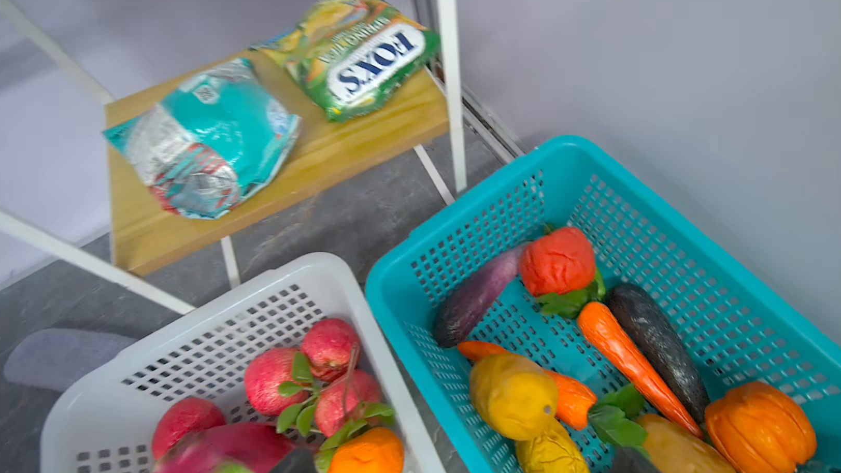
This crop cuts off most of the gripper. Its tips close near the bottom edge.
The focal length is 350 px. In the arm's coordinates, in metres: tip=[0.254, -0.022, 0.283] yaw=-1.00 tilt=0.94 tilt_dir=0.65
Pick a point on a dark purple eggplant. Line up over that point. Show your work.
Dark purple eggplant: at (635, 309)
Going straight down, the gripper lands at: (483, 462)
Error right in the picture ≈ 0.149 m
Error up in the picture ≈ 0.123 m
Picture right, in the arm's axes = (cos(yaw), sin(yaw)) = (cos(-1.00), sin(-1.00)) = (0.540, -0.841)
Picture up, in the arm's axes = (-sin(yaw), cos(yaw)) = (0.841, 0.540)
Move = error right × picture right + error up × picture up = 0.149 × (0.540, -0.841) + 0.123 × (0.841, 0.540) = (0.184, -0.059) m
Target = tip + move = (0.254, -0.022) + (0.184, -0.059) = (0.438, -0.081) m
Length of the move = √(0.184² + (-0.059)²) = 0.193 m
Lined up before moving (within 0.02 m)? 0.193 ≥ 0.02, so no
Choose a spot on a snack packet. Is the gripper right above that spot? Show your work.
Snack packet: at (355, 47)
Going straight down, the gripper lands at: (483, 462)
Error right in the picture ≈ -0.094 m
Error up in the picture ≈ 0.294 m
Picture right, in the arm's axes = (cos(yaw), sin(yaw)) = (cos(-1.00), sin(-1.00)) = (0.540, -0.841)
Picture up, in the arm's axes = (-sin(yaw), cos(yaw)) = (0.841, 0.540)
Move = error right × picture right + error up × picture up = -0.094 × (0.540, -0.841) + 0.294 × (0.841, 0.540) = (0.196, 0.238) m
Target = tip + move = (0.254, -0.022) + (0.196, 0.238) = (0.450, 0.216) m
Length of the move = √(0.196² + 0.238²) = 0.308 m
Lined up (within 0.02 m)? 0.308 ≥ 0.02, so no
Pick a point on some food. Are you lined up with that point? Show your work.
Food: at (759, 427)
Going straight down, the gripper lands at: (483, 462)
Error right in the picture ≈ 0.204 m
Error up in the picture ≈ 0.018 m
Picture right, in the arm's axes = (cos(yaw), sin(yaw)) = (cos(-1.00), sin(-1.00)) = (0.540, -0.841)
Picture up, in the arm's axes = (-sin(yaw), cos(yaw)) = (0.841, 0.540)
Move = error right × picture right + error up × picture up = 0.204 × (0.540, -0.841) + 0.018 × (0.841, 0.540) = (0.125, -0.162) m
Target = tip + move = (0.254, -0.022) + (0.125, -0.162) = (0.379, -0.184) m
Length of the move = √(0.125² + (-0.162)²) = 0.205 m
Lined up (within 0.02 m)? 0.205 ≥ 0.02, so no
